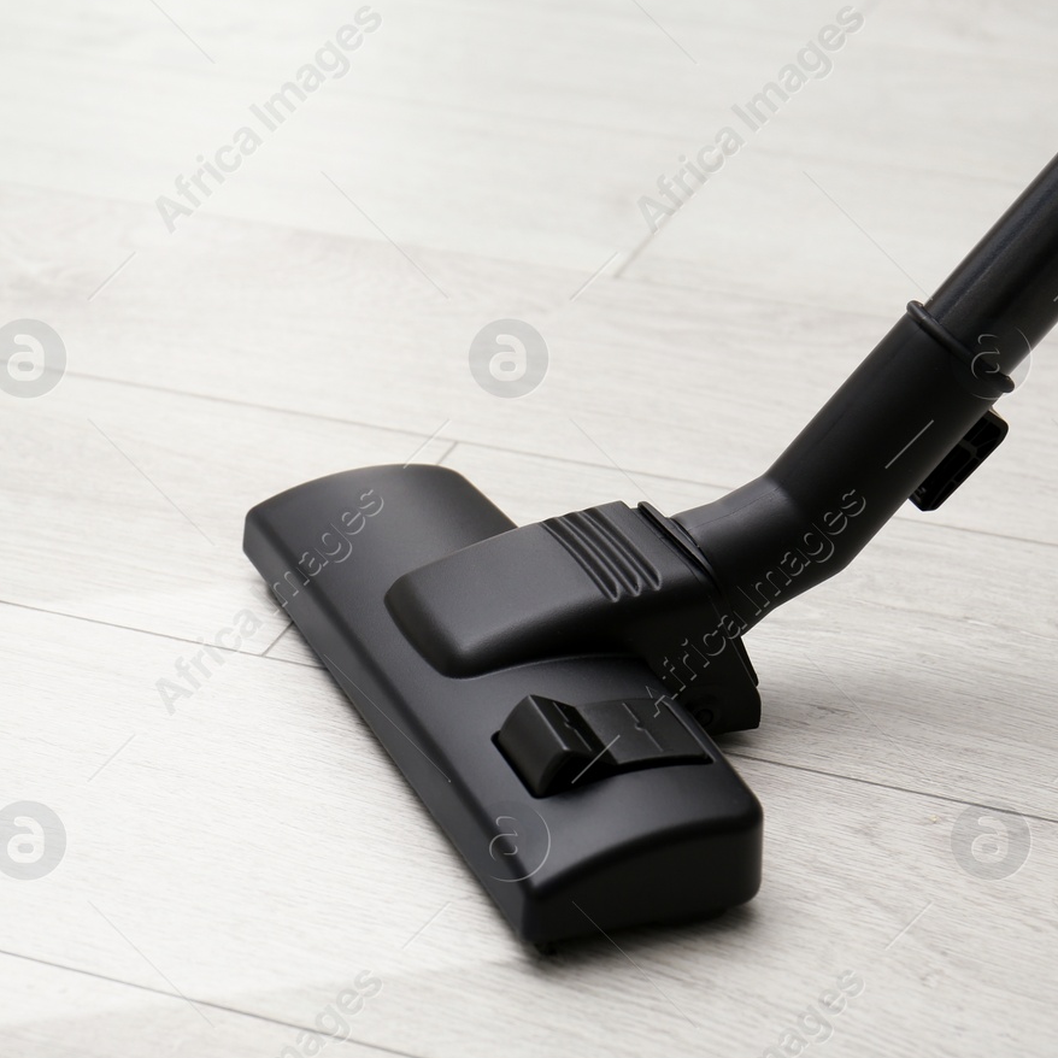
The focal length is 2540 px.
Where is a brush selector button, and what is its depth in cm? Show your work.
Pixel: (593, 741)
Endpoints: (497, 747), (695, 735)
Size in pixels = √((695 - 497)² + (747 - 735)²) = 198 px
Actual size ≈ 7.4 cm
Depth = focal length · actual size / size in pixels = 2540 · 7.4 / 198 = 94.9 cm
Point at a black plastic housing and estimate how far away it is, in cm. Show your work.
Pixel: (462, 718)
Endpoints: (281, 494), (693, 915)
Size in pixels = √((693 - 281)² + (915 - 494)²) = 589 px
Actual size ≈ 22.6 cm
Depth = focal length · actual size / size in pixels = 2540 · 22.6 / 589 = 97.5 cm
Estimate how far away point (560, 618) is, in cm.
99.3
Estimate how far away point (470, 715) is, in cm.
98.2
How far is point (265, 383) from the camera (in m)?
1.32
